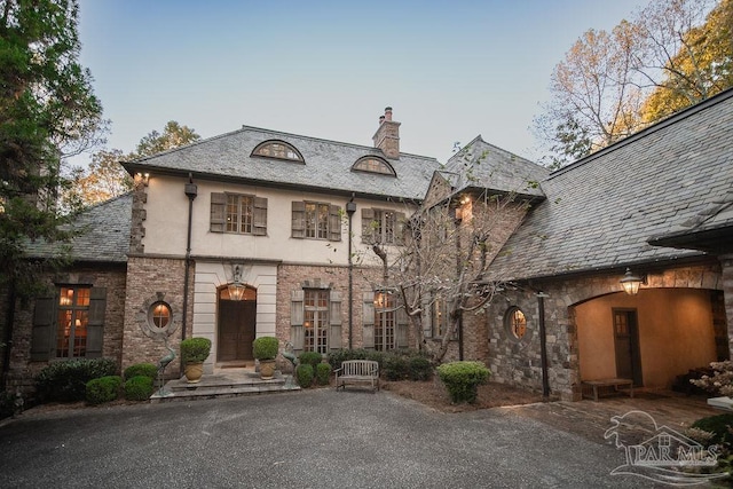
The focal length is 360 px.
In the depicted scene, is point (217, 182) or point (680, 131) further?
point (217, 182)

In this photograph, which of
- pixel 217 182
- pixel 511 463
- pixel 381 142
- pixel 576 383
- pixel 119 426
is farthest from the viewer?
pixel 381 142

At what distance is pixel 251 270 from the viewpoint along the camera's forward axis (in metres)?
11.9

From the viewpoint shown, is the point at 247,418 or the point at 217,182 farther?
the point at 217,182

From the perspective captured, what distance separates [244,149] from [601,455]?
531 inches

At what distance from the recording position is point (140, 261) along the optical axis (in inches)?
428

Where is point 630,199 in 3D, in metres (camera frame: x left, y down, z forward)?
(-6.37, -1.08, 8.63)

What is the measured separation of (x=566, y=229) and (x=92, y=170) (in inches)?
899

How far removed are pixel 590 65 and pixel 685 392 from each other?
15.6 m

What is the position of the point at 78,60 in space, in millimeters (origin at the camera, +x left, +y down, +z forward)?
(7598, -4864, 9438)

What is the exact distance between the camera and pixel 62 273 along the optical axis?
10.7m

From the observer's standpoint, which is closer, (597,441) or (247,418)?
(597,441)

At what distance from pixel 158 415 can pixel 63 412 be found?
2.54 m

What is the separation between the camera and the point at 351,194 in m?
13.4

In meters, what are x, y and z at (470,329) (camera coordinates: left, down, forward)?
(-3.25, 2.66, 11.22)

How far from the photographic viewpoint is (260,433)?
6555 mm

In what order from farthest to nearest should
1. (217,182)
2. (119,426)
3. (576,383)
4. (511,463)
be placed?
(217,182) → (576,383) → (119,426) → (511,463)

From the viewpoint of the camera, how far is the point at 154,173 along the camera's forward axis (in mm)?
11266

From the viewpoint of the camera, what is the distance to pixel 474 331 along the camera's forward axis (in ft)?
36.2

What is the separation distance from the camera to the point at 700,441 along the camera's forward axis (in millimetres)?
4820

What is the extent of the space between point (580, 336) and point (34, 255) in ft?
50.7

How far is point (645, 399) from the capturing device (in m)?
8.95

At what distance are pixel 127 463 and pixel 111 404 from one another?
458cm
